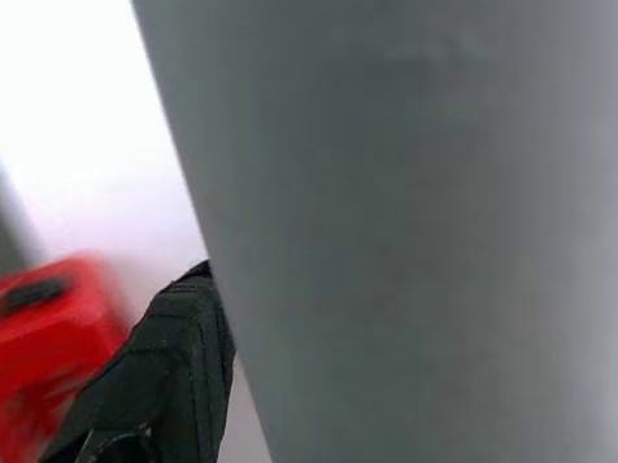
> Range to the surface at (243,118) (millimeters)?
41 mm.
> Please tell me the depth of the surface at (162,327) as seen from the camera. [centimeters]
7.2 cm.
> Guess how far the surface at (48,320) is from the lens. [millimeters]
794 mm.
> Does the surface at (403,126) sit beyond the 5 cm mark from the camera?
No.
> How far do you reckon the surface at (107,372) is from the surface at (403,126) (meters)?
0.055 m.
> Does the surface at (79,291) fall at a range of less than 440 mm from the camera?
No.
